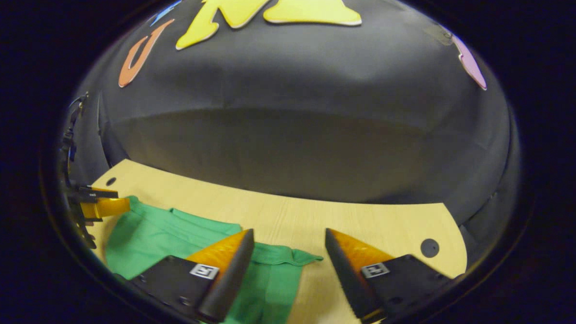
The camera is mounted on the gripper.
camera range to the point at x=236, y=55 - 0.166 m
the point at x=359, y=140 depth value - 0.207 m
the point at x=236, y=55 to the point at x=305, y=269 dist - 0.347 m
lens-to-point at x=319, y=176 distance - 0.255 m
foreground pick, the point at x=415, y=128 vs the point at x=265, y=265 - the point at x=265, y=265
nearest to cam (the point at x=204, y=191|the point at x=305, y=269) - the point at x=305, y=269
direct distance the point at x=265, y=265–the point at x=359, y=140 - 0.232 m
